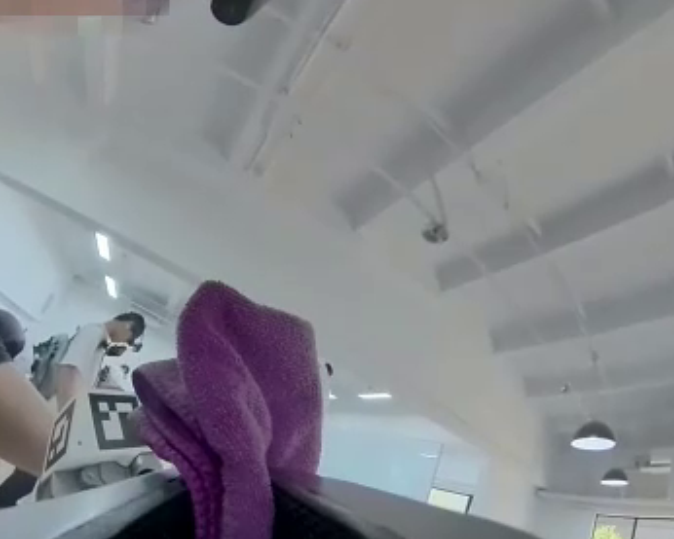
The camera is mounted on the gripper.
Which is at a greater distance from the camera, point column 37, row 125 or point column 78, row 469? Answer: Point column 37, row 125.
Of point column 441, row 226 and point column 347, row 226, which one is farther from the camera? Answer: Point column 347, row 226.
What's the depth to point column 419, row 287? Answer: 401 cm.
